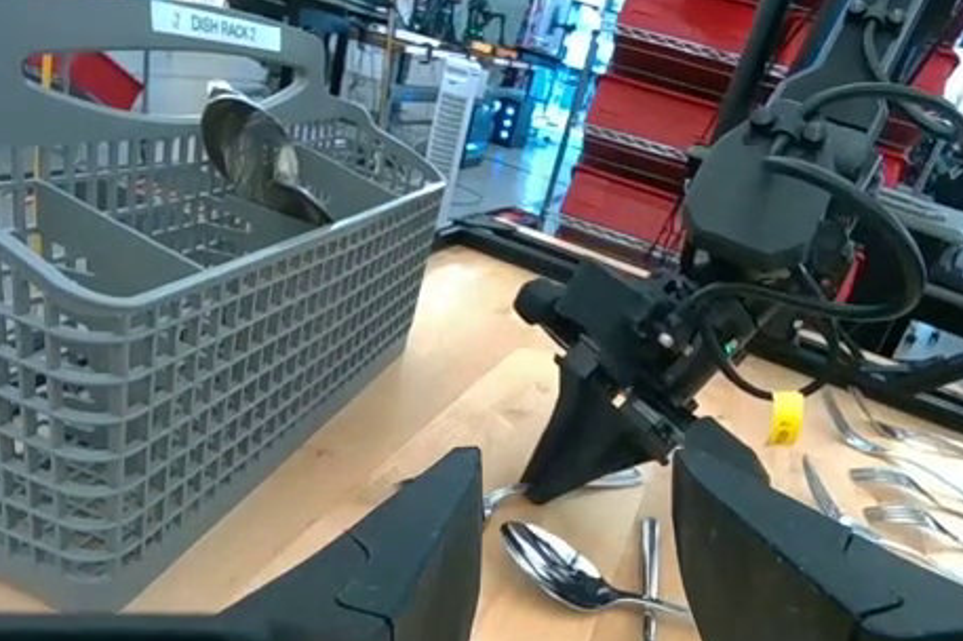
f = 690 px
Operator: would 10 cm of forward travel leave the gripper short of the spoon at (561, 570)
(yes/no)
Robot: Yes.
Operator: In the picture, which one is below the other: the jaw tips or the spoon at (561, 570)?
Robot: The spoon at (561, 570).
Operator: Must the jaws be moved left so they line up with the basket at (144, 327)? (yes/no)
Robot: Yes.
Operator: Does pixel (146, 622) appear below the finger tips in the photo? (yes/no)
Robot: Yes.
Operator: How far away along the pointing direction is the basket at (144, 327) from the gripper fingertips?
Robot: 12.0 cm.
